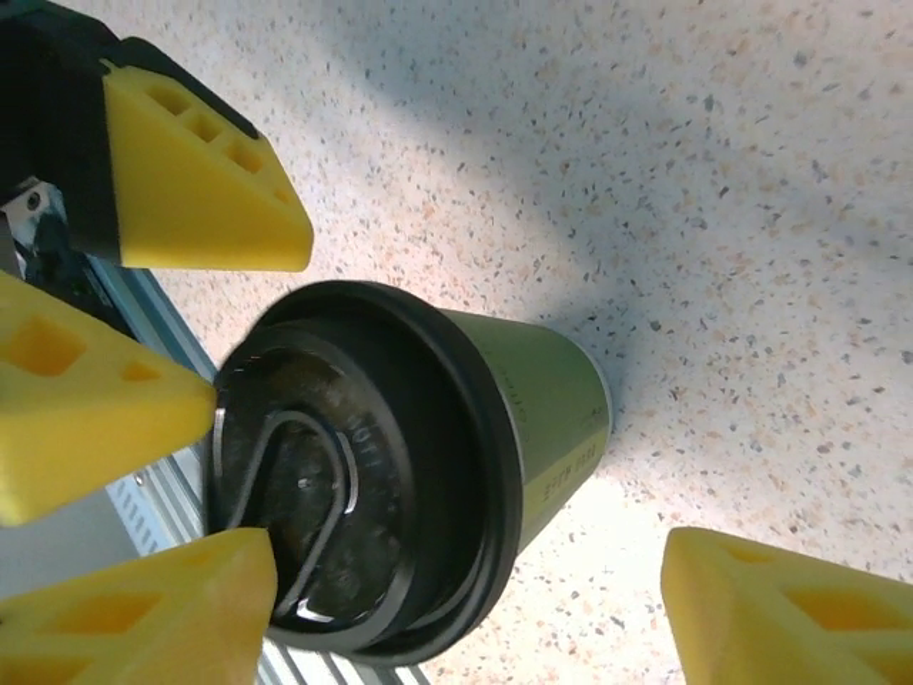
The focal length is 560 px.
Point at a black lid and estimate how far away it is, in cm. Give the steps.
Position in the image: (360, 441)
Endpoints: (341, 652), (389, 288)
Size in the image = sqrt((389 - 341)^2 + (652 - 288)^2) = 367 px
Actual size: about 7.4 cm
Depth = focal length * actual size / size in the image = 560 * 7.4 / 367 = 11.3 cm
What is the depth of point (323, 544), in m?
0.112
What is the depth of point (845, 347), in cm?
16.3
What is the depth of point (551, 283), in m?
0.214
